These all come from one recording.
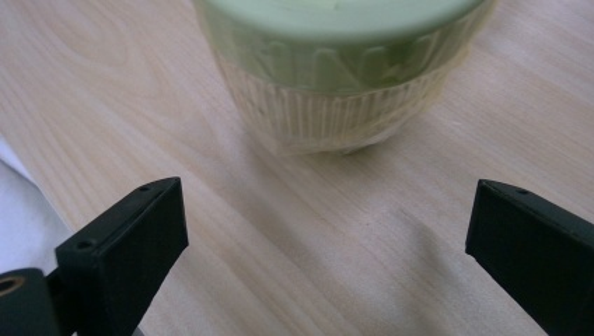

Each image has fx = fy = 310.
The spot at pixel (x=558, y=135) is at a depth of 5.2 inches.
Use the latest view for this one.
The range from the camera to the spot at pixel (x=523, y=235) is 2.8 inches.
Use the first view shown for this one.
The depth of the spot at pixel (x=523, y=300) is 2.9 inches.
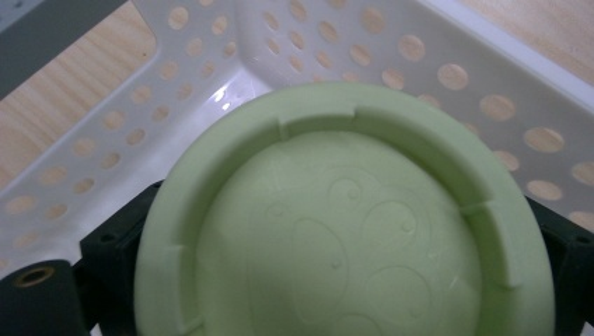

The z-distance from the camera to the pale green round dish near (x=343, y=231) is 2.5 inches.
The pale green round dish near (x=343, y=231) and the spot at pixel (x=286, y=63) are 4.0 inches apart.
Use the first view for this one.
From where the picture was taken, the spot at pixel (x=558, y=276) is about 2.5 inches away.
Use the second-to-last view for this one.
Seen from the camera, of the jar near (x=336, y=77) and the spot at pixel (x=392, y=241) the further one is the spot at pixel (x=392, y=241).
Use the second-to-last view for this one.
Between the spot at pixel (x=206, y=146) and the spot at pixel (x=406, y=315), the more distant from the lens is the spot at pixel (x=206, y=146).
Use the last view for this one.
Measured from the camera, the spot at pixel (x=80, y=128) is 4.1 inches away.
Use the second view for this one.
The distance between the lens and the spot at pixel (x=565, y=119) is 2.8 inches.
